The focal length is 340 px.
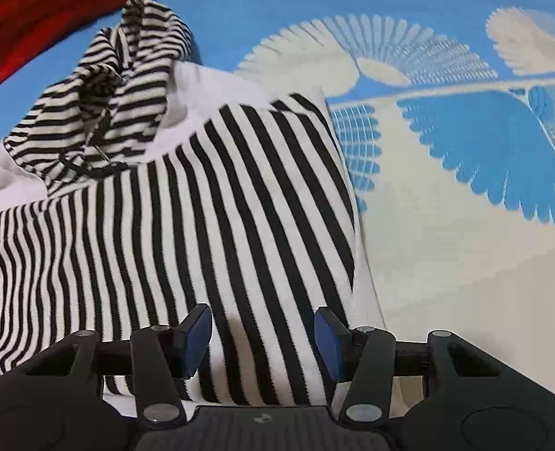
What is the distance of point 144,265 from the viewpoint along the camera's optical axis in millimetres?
217

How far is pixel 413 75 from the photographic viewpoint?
273 mm

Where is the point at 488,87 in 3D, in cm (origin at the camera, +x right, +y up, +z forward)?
(19.3, 12.6, 25.2)

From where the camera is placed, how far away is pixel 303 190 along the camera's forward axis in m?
0.215

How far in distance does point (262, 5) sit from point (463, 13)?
10.13 inches

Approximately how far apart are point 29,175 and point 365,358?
390 millimetres

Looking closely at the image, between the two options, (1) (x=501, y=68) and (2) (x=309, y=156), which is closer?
(2) (x=309, y=156)

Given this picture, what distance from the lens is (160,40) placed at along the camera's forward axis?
1.108 ft

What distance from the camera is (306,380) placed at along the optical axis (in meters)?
0.172

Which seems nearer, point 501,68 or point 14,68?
point 501,68

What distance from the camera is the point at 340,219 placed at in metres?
0.208

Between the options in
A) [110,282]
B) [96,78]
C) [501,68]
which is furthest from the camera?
[96,78]

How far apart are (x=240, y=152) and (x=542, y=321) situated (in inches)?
8.95

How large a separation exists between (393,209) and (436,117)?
96mm

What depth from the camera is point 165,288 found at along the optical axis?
0.207 meters

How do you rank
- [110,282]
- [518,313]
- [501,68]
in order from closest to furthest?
[518,313], [110,282], [501,68]

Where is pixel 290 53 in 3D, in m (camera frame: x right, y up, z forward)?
(0.014, 0.174, 0.318)

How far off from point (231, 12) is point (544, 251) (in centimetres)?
43.9

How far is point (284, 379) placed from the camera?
0.564 ft

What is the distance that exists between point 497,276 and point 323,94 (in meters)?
0.184

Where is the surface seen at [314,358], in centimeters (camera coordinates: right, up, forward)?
(2.1, -7.2, 17.8)

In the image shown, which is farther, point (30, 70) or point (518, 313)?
point (30, 70)

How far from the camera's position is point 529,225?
189 millimetres
